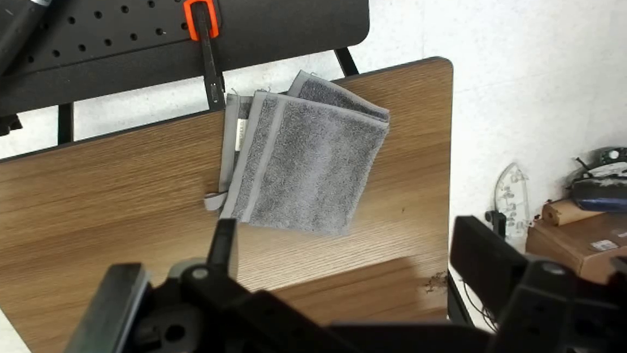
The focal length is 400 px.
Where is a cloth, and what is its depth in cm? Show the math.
Position in the image: (312, 166)
Opposite edges: (275, 228), (333, 83)
Size in the image = sqrt((333 - 275)^2 + (228 - 83)^2) = 156 px
Real size: about 18.3 cm
Depth = focal length * real size / size in the image = 400 * 18.3 / 156 = 46.9 cm
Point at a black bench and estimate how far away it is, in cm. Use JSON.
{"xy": [290, 19], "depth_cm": 41.4}
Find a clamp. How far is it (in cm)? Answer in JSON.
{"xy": [209, 63], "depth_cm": 38.7}
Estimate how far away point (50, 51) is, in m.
0.393
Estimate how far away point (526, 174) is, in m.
1.339
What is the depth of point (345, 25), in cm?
42.5
